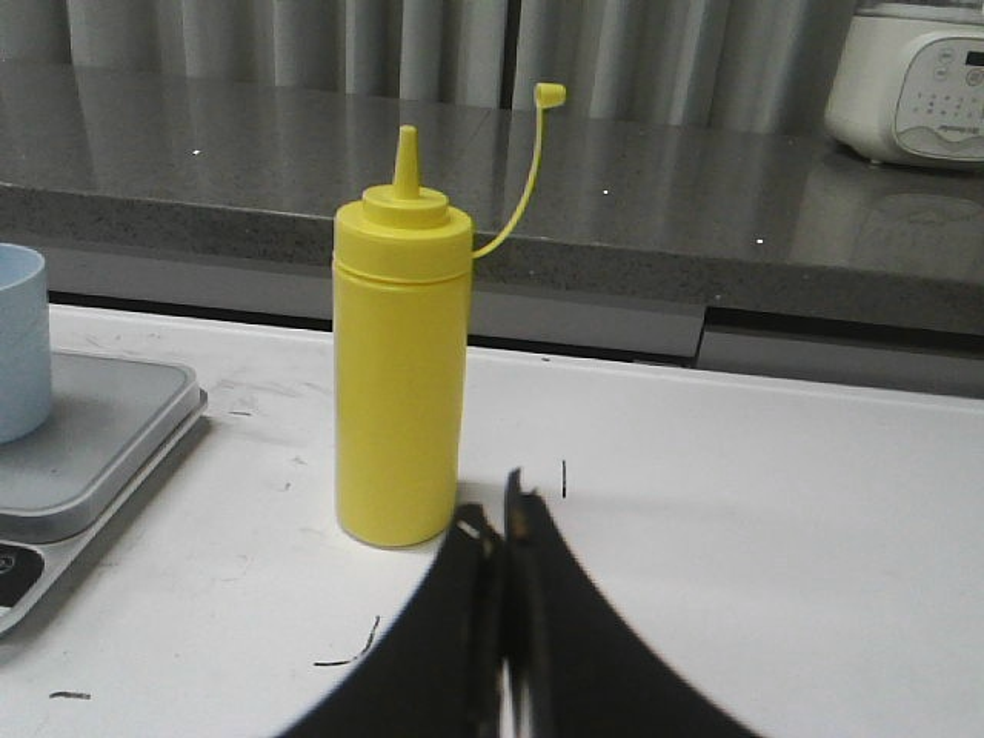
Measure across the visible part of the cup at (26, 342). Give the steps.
True size ≈ 9.2 cm
Edge pixels: (26, 248), (26, 434)
Apparent size = 434 - 248 = 186 px
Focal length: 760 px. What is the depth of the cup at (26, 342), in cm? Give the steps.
Depth = focal length × true size / apparent size = 760 × 9.2 / 186 = 37.6 cm
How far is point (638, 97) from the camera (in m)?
1.143
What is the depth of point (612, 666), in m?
0.071
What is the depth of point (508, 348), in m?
0.616
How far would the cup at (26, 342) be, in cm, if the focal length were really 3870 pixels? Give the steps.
Depth = focal length × true size / apparent size = 3870 × 9.2 / 186 = 191.4 cm
